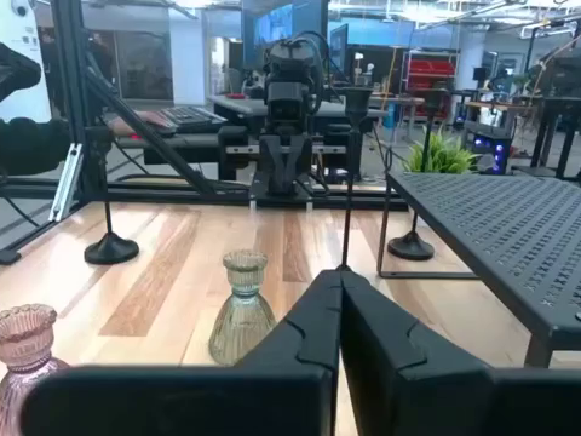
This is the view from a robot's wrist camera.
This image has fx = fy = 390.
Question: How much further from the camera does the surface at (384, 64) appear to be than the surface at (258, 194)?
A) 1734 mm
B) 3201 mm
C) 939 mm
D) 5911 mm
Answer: B

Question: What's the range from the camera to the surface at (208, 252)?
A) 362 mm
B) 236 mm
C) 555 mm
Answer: C

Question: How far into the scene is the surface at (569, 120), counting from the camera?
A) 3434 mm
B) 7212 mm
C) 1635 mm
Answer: A

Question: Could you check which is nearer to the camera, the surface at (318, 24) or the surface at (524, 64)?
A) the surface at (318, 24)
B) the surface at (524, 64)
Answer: A

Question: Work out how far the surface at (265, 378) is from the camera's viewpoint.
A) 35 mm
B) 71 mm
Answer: A

